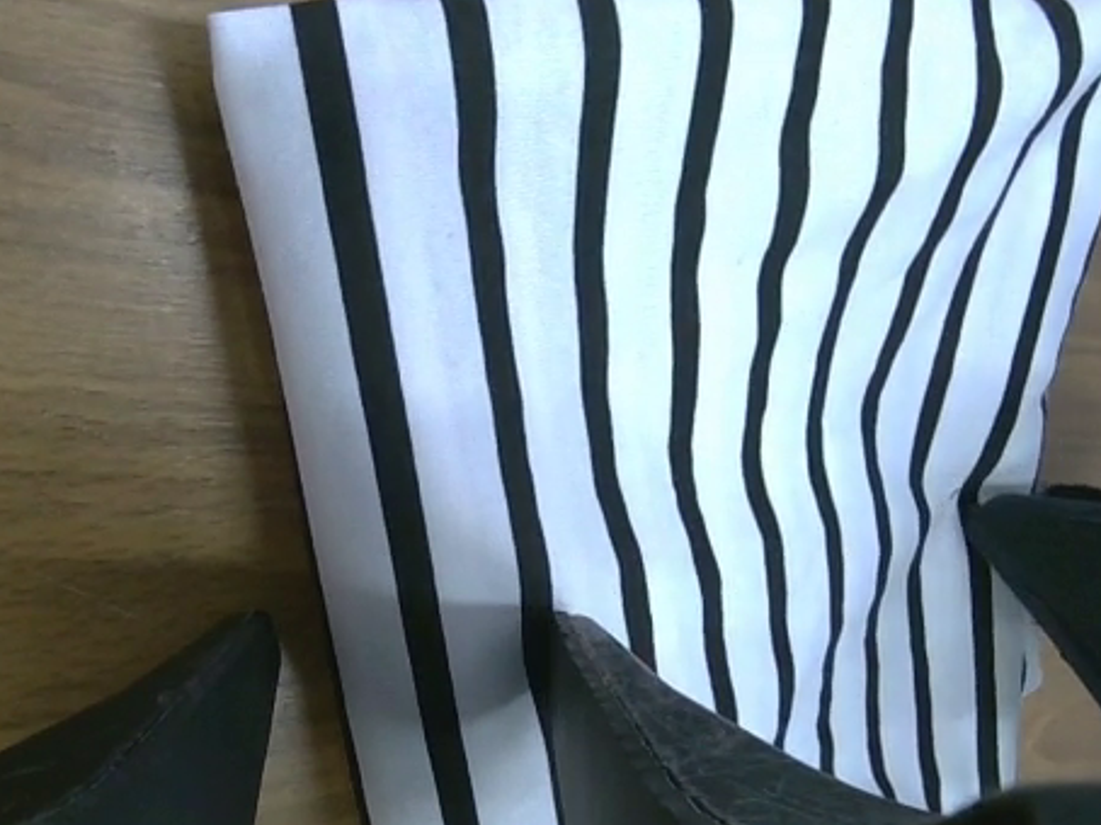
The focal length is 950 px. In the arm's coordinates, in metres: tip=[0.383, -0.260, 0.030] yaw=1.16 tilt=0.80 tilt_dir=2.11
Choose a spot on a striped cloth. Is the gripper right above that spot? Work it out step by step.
Striped cloth: at (672, 287)
Spot straight below the gripper: (391, 622)
Gap right in the image ~ 0.056 m
Gap up in the image ~ 0.052 m
Image right, in the arm's axes = (cos(yaw), sin(yaw)) = (cos(1.16), sin(1.16)) = (0.399, 0.917)
Image up, in the arm's axes = (-sin(yaw), cos(yaw)) = (-0.917, 0.399)
Move = gap right * image right + gap up * image up = 0.056 * (0.399, 0.917) + 0.052 * (-0.917, 0.399) = (-0.025, 0.072) m
New position = tip + move = (0.383, -0.260) + (-0.025, 0.072) = (0.358, -0.188) m
Length of the move = sqrt((-0.025)**2 + 0.072**2) = 0.076 m
Lined up (within 0.02 m)? 0.076 >= 0.02, so no
